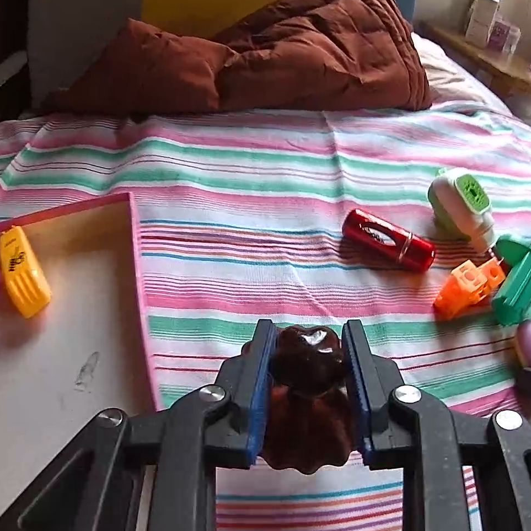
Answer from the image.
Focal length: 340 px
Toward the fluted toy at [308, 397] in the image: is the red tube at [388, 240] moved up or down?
Down.

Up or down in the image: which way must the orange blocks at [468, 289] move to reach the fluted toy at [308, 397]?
Down.

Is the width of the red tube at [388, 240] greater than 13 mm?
Yes.

